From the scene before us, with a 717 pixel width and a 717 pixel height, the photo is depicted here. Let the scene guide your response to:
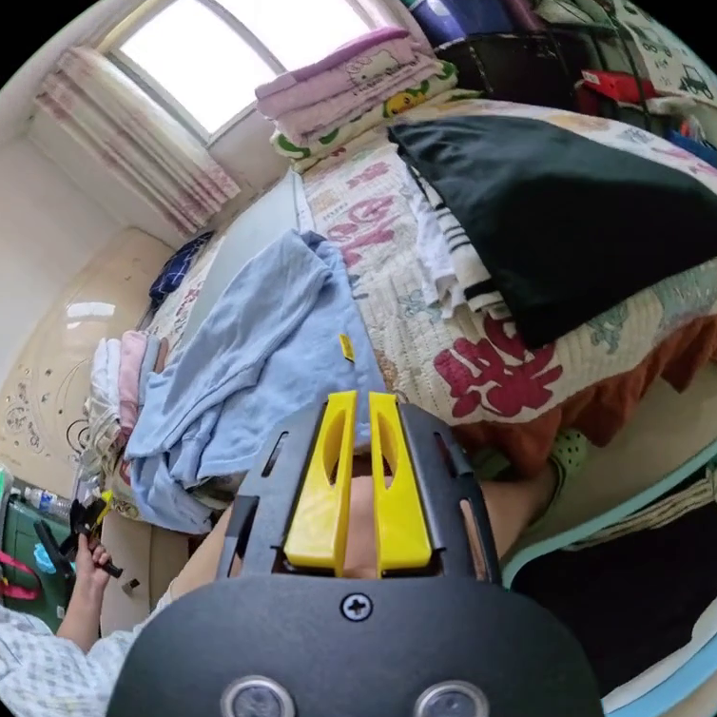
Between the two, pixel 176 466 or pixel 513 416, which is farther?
pixel 176 466

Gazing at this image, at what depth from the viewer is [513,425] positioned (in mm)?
331

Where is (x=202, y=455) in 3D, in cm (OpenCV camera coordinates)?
(-27.6, 16.0, 40.1)

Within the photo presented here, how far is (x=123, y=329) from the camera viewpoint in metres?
1.53

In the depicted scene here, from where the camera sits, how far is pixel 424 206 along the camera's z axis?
1.499ft

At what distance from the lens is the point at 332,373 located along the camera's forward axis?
36.7cm

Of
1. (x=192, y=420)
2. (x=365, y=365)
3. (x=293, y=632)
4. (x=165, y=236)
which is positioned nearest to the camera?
(x=293, y=632)

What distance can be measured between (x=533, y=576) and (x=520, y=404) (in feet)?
0.95

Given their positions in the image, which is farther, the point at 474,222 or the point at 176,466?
the point at 176,466

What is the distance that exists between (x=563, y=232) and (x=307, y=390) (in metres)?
0.36

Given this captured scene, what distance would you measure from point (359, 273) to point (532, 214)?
32.6 centimetres

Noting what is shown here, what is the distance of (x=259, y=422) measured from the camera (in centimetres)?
37.1

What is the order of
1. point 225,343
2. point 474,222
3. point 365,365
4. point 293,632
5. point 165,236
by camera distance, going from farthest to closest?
1. point 165,236
2. point 225,343
3. point 365,365
4. point 474,222
5. point 293,632

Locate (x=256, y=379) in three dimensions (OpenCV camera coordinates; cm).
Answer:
(-17.3, 3.3, 43.4)

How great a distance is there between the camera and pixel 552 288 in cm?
22.7

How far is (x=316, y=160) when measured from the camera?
1.39m

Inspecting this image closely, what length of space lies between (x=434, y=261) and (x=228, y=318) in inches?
17.12

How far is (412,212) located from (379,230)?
0.08m

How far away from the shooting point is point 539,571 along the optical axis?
10.77 inches

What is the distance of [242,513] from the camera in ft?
0.21

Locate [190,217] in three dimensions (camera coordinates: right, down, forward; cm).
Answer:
(-151.1, -135.0, 203.4)

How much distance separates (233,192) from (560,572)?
2.81 metres

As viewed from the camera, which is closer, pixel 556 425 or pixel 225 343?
pixel 556 425
